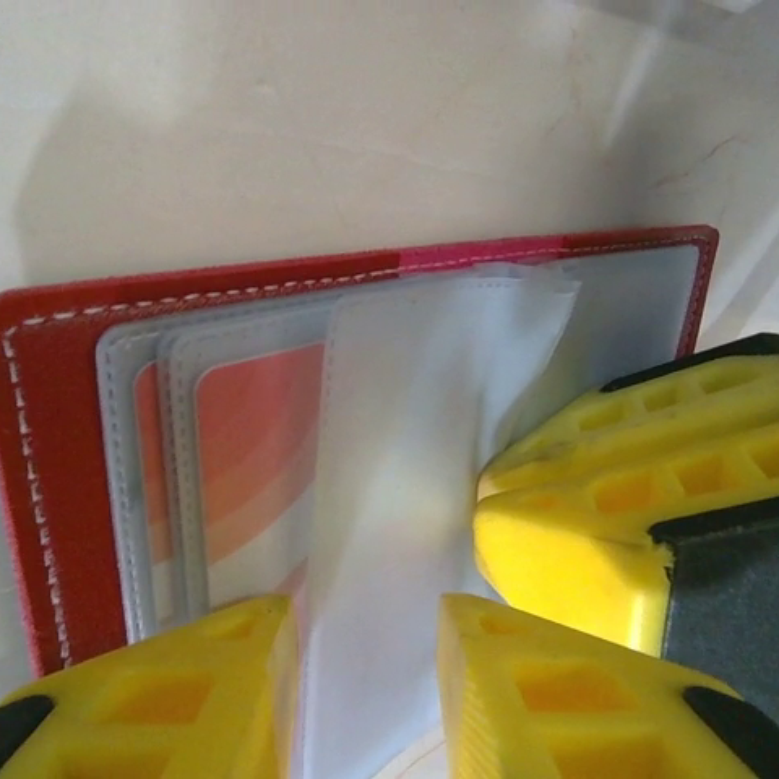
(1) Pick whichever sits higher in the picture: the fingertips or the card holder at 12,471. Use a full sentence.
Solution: In the picture, the card holder at 12,471 appears higher than the fingertips.
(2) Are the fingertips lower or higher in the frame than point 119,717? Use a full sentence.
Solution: The fingertips are higher in the frame.
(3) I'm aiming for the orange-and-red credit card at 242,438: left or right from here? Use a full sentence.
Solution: To center on the orange-and-red credit card at 242,438, the arm must translate left.
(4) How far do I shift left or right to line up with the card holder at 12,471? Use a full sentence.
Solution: To line the gripper up with the card holder at 12,471, it needs to move 0.040 metres left.
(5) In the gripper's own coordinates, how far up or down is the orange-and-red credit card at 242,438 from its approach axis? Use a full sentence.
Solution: Relative to where the jaws point in the wrist view, the orange-and-red credit card at 242,438 is 0.029 metres up.
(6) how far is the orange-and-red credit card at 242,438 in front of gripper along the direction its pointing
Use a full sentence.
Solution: Looking down the gripper's axis, the fingertips are behind the orange-and-red credit card at 242,438 by 0.005 metres.
